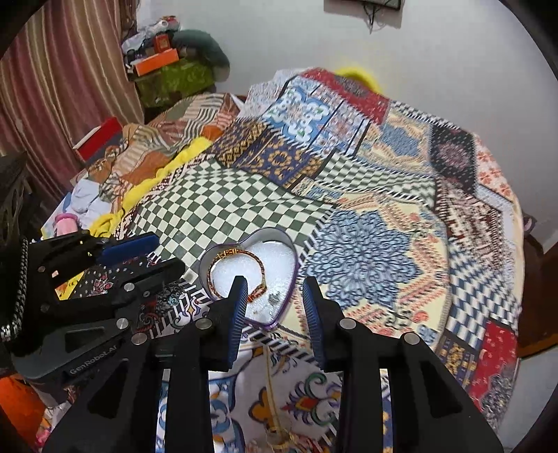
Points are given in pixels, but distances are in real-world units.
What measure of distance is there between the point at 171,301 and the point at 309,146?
1.155 feet

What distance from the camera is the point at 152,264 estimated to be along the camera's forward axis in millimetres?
243

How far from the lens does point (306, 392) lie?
0.428 ft

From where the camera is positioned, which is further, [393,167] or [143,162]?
[143,162]

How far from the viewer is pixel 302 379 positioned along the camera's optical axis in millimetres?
139

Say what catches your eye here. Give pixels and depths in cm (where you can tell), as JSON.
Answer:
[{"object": "green box", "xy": [174, 81], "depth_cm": 104.9}, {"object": "bedspread", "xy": [366, 244], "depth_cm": 22.9}, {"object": "bangle", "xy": [226, 254]}, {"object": "thin gold chain", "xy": [269, 379]}, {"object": "striped curtain", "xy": [52, 87]}]

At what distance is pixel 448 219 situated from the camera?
252 millimetres

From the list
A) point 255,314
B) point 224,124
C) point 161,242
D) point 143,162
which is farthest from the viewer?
point 224,124

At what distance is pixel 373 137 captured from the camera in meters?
0.42

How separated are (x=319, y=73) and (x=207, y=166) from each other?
42.0 centimetres

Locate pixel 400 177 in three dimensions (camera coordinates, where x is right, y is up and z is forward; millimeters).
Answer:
(234, 97, 332)

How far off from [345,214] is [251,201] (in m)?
0.13

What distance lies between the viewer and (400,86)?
0.84 meters

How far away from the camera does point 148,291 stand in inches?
4.57

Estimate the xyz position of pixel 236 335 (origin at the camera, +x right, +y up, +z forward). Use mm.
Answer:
(-15, -46, 85)

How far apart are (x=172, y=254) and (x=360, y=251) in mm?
221

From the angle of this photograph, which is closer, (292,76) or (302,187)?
(302,187)

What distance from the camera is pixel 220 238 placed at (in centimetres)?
25.9
